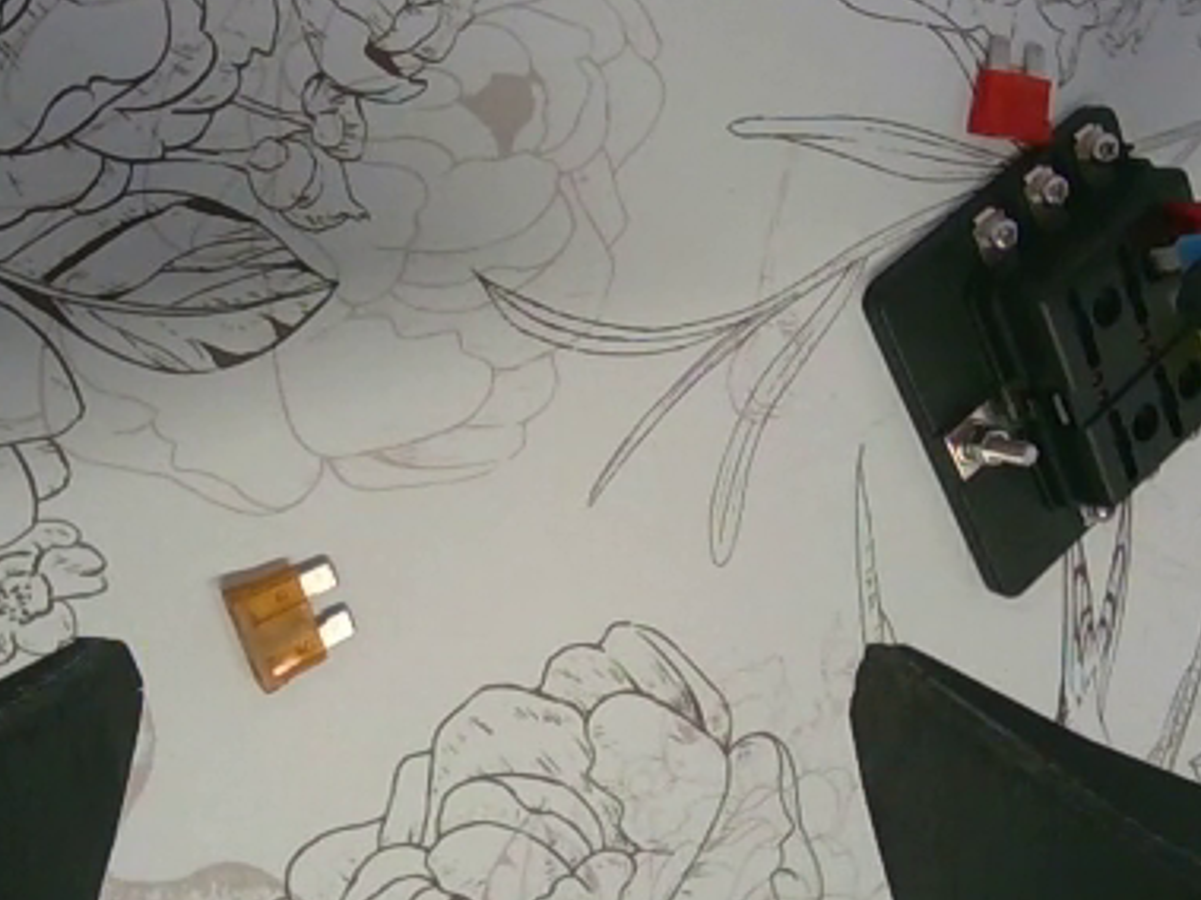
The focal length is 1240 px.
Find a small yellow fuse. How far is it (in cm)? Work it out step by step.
Location: (283, 632)
Edge pixels: (270, 564), (311, 667)
Apparent span = √((311 - 270)² + (667 - 564)²) = 111 px
True span ≈ 2.0 cm
Distance = focal length · true span / apparent span = 1240 · 2.0 / 111 = 22.3 cm
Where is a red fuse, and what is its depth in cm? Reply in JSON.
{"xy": [1015, 99], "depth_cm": 24.7}
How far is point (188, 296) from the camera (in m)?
0.191
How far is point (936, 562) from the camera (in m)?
0.273
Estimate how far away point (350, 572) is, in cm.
21.4
